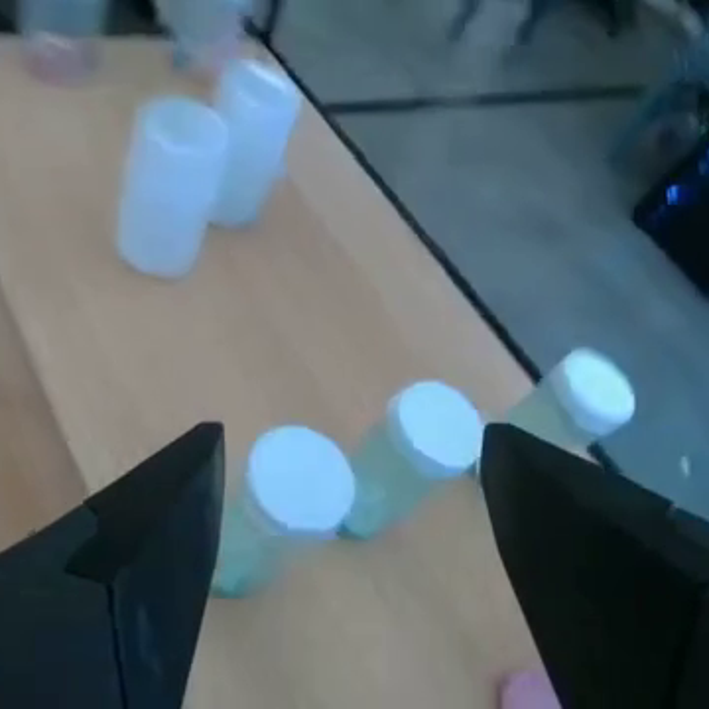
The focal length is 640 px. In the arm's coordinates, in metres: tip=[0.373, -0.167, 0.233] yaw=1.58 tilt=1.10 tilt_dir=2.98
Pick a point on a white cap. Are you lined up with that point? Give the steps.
White cap: pixel (298, 481)
Where the gripper would land if lowered vertically: (219, 629)
Offset right in the picture ≈ 0.003 m
Offset up in the picture ≈ 0.015 m
Picture right, in the arm's axes = (cos(yaw), sin(yaw)) = (cos(1.58), sin(1.58)) = (-0.009, 1.000)
Picture up, in the arm's axes = (-sin(yaw), cos(yaw)) = (-1.000, -0.009)
Move = offset right × picture right + offset up × picture up = 0.003 × (-0.009, 1.000) + 0.015 × (-1.000, -0.009) = (-0.015, 0.003) m
Goal = tip + move = (0.373, -0.167) + (-0.015, 0.003) = (0.358, -0.164) m
Length of the move = √((-0.015)² + 0.003²) = 0.015 m
Lined up (within 0.02 m)? 0.015 < 0.02, so yes
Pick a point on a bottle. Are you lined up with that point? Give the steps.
Bottle: pixel (420, 446)
Where the gripper would land if lowered vertically: (219, 629)
Offset right in the picture ≈ 0.037 m
Offset up in the picture ≈ 0.033 m
Picture right, in the arm's axes = (cos(yaw), sin(yaw)) = (cos(1.58), sin(1.58)) = (-0.009, 1.000)
Picture up, in the arm's axes = (-sin(yaw), cos(yaw)) = (-1.000, -0.009)
Move = offset right × picture right + offset up × picture up = 0.037 × (-0.009, 1.000) + 0.033 × (-1.000, -0.009) = (-0.033, 0.037) m
Goal = tip + move = (0.373, -0.167) + (-0.033, 0.037) = (0.340, -0.130) m
Length of the move = √((-0.033)² + 0.037²) = 0.050 m
Lined up (within 0.02 m)? 0.050 ≥ 0.02, so no
